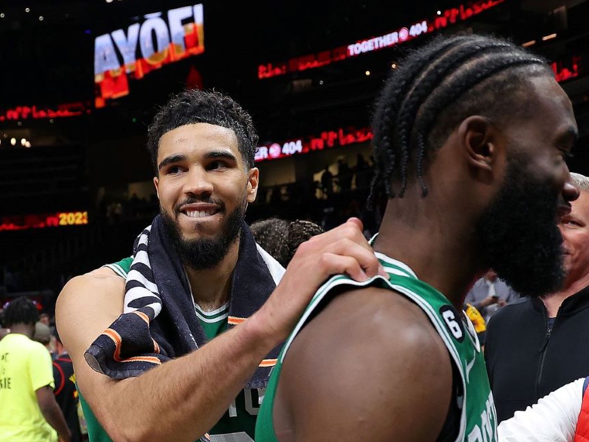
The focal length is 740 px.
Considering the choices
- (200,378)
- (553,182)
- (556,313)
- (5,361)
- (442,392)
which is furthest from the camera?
(5,361)

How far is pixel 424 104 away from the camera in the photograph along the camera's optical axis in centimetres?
133

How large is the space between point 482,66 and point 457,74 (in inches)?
1.8

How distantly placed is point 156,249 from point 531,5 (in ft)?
70.7

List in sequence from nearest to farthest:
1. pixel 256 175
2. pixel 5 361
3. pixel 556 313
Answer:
pixel 256 175 < pixel 556 313 < pixel 5 361

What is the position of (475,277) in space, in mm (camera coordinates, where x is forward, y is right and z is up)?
(1366, 335, -105)

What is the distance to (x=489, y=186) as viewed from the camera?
50.5 inches

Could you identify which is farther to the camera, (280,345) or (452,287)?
(280,345)

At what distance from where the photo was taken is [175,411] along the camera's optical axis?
168 cm

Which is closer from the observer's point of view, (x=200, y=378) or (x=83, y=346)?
(x=200, y=378)

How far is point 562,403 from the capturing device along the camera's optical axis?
7.06 ft

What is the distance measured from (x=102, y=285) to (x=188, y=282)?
28 cm

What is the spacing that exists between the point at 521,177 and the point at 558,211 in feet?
0.37

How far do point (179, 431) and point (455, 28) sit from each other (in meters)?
22.7

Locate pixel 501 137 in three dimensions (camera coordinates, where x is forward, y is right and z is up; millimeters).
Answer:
(1274, 359, 145)

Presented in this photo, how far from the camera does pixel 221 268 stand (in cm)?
237

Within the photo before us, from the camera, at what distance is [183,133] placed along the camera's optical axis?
2.35 m

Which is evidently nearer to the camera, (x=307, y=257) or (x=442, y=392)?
(x=442, y=392)

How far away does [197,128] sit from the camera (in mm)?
2358

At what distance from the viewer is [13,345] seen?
5.19m

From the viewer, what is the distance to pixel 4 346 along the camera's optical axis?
5173mm

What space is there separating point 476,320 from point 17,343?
343 centimetres

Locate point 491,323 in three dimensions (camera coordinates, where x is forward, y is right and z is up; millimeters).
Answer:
(3397, 909, -473)
